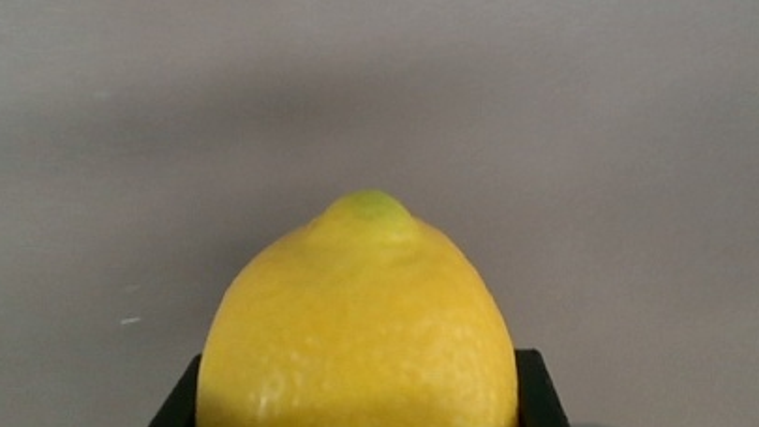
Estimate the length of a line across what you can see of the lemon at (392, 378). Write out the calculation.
Real size ≈ 6.4 cm
Edges: (199, 378), (516, 378)
Size in pixels = 516 - 199 = 317 px
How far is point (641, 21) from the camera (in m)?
0.278
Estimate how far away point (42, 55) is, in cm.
28.6
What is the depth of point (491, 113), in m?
0.285
